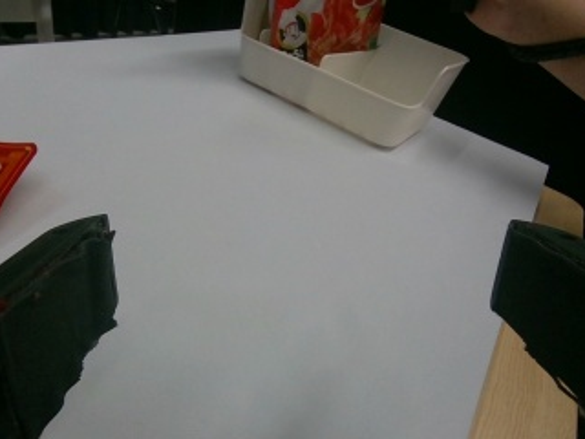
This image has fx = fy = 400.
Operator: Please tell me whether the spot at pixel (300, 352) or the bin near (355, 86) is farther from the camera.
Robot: bin near (355, 86)
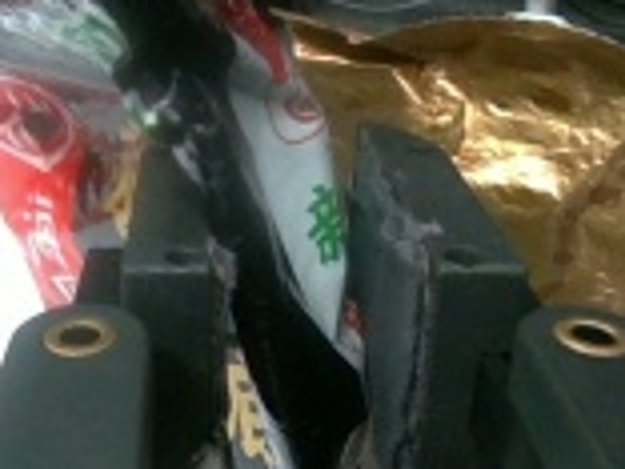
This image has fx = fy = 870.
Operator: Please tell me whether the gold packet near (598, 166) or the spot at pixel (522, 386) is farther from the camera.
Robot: gold packet near (598, 166)
